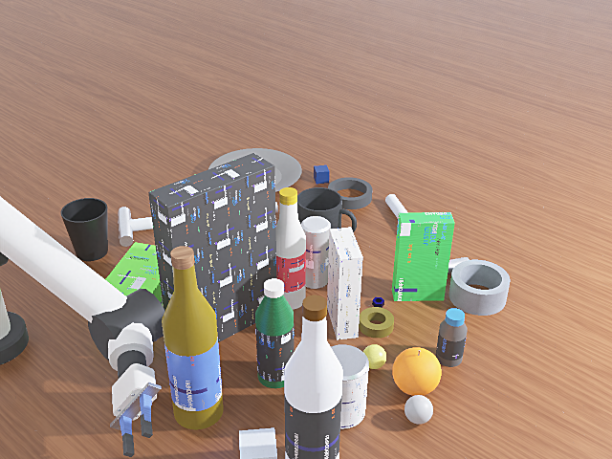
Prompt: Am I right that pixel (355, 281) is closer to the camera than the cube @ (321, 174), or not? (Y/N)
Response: Y

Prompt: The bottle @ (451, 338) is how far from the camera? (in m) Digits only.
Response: 1.21

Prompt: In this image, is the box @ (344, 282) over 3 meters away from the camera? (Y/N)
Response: N

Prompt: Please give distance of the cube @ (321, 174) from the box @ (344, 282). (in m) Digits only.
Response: 0.54

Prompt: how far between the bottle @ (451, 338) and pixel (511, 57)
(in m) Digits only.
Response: 1.45

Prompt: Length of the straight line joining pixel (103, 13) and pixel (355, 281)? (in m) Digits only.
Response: 1.91

